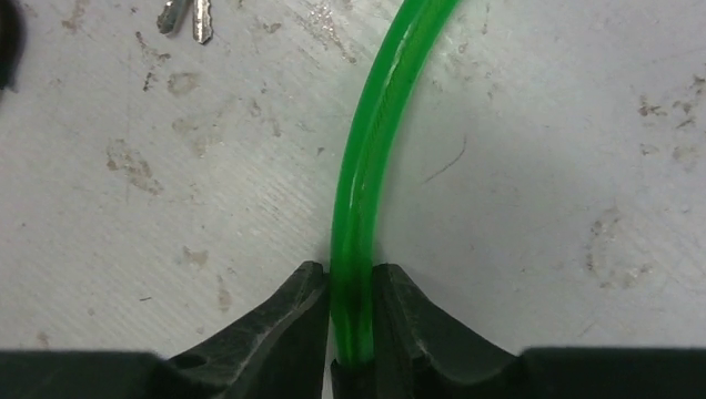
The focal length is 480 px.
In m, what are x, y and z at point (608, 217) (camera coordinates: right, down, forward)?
(0.076, 0.005, 0.141)

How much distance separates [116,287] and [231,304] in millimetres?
41

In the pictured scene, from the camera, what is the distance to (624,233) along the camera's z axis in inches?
5.57

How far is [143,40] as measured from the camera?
0.148 meters

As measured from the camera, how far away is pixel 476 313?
151 mm

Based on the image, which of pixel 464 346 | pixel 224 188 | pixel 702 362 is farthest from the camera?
pixel 224 188

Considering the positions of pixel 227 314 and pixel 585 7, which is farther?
pixel 227 314

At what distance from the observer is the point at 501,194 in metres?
0.144

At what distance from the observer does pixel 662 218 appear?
13.9 centimetres

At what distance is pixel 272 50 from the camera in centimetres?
14.4

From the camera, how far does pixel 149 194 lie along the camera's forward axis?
0.157m

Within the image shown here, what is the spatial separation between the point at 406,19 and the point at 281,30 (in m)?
0.038

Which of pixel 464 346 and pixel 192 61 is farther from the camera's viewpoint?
pixel 192 61

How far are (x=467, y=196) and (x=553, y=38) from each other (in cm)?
5.0

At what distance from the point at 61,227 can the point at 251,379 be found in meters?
0.131

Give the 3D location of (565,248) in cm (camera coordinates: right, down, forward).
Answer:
(6.4, 1.5, 14.4)

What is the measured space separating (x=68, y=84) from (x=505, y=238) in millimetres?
145

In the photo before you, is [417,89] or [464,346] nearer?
[464,346]

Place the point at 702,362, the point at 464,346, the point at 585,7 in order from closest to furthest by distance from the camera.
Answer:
the point at 702,362, the point at 464,346, the point at 585,7

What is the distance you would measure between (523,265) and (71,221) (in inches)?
5.84

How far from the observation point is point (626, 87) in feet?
0.440

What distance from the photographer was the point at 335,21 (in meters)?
0.140

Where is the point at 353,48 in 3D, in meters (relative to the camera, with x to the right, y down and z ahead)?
(0.000, -0.044, 0.141)
